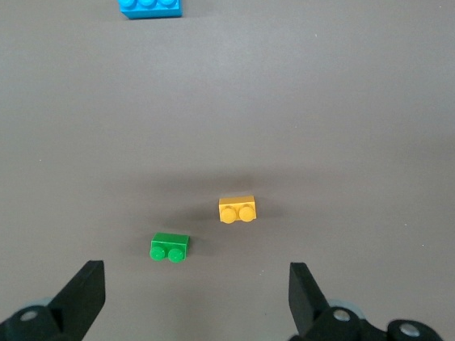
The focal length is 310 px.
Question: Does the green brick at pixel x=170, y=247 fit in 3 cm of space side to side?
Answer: Nope

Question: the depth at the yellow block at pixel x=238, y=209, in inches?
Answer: 21.2

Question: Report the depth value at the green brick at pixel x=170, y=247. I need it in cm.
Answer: 53.1

